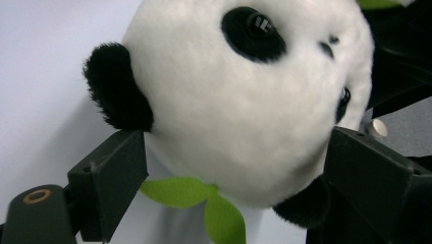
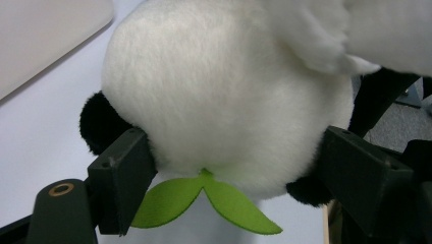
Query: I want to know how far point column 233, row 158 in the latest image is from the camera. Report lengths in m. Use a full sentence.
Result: Relative to the camera, point column 233, row 158 in the latest image sits at a depth of 0.089 m.
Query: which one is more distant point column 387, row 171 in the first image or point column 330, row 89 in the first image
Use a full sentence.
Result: Between point column 330, row 89 in the first image and point column 387, row 171 in the first image, the one that lies farther from the camera is point column 330, row 89 in the first image.
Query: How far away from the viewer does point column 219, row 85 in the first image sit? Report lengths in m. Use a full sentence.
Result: In camera coordinates, point column 219, row 85 in the first image has a depth of 0.077 m.
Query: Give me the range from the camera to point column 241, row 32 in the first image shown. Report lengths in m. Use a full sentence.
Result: The camera's distance to point column 241, row 32 in the first image shown comes out to 0.082 m.
